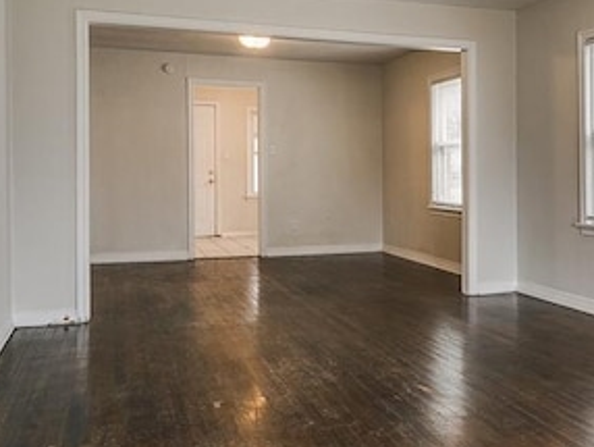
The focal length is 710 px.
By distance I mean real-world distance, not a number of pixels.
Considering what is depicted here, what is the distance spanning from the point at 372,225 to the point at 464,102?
3573 millimetres

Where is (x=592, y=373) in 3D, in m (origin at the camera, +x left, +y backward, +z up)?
(-1.59, -3.71, -0.81)

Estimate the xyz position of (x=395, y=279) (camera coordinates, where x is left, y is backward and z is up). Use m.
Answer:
(-1.00, -7.05, -0.55)

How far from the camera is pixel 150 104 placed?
339 inches

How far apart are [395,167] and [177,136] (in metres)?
2.67

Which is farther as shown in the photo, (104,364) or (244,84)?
(244,84)

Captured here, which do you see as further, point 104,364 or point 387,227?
point 387,227

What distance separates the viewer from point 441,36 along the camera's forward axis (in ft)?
19.2

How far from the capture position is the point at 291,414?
331 cm

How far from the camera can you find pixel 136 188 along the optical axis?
8669mm

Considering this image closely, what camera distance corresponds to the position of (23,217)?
17.4 feet

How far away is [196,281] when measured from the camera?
7.18 metres

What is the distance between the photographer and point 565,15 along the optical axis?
5.23 metres

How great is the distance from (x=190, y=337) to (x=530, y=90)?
133 inches

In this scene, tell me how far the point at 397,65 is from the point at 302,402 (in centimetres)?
605

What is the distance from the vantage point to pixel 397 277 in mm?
7178

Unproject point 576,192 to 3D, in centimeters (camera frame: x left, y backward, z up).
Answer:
(-217, -527, 24)

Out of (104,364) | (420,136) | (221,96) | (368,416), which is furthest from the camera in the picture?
(221,96)

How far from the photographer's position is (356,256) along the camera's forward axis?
886cm

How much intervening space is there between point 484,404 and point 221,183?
842cm

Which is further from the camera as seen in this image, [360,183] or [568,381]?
[360,183]

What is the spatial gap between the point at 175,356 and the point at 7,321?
1.32 metres

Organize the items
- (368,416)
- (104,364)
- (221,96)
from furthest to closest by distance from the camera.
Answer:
(221,96) → (104,364) → (368,416)
